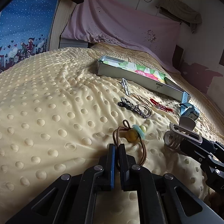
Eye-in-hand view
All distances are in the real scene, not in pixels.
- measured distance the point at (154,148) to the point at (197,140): 6.6 centimetres
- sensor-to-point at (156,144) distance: 13.2 centimetres
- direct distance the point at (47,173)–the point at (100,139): 7.2 centimetres
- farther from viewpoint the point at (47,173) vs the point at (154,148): the point at (154,148)
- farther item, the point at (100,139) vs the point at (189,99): the point at (189,99)
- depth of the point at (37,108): 11.9 centimetres
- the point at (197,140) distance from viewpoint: 10.8 centimetres
